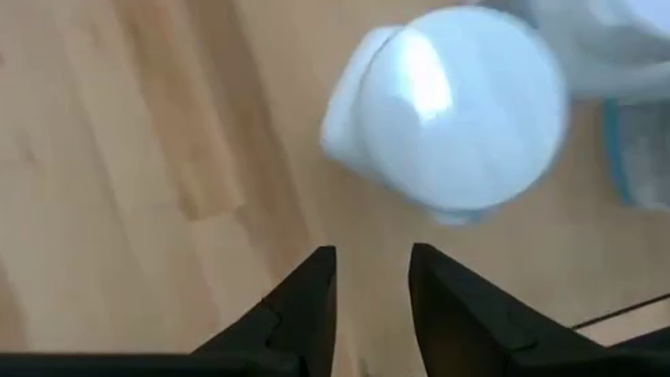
**Question:** Depth estimate for pixel (136, 49), please.
A) 62.3 centimeters B) 30.7 centimeters C) 126.6 centimeters D) 15.1 centimeters
**Answer:** B

**Question:** Say the depth of pixel (425, 353).
A) 4.4 centimeters B) 9.0 centimeters C) 2.2 centimeters D) 1.1 centimeters
**Answer:** B

**Question:** in the picture how much farther away pixel (75, 218) is than pixel (443, 374)
A) 108.8 centimeters B) 38.6 centimeters C) 23.0 centimeters D) 64.8 centimeters
**Answer:** C

**Question:** What's the distance to pixel (64, 233) from the camera position?
A) 15.7 centimeters B) 31.2 centimeters
**Answer:** B

**Question:** At what distance from the camera does pixel (128, 223) appear?
A) 8.5 centimeters B) 16.3 centimeters C) 4.4 centimeters D) 31.3 centimeters
**Answer:** D

**Question:** distance from camera to pixel (121, 170)?
A) 15.9 centimeters B) 118.6 centimeters C) 60.7 centimeters D) 31.1 centimeters
**Answer:** D

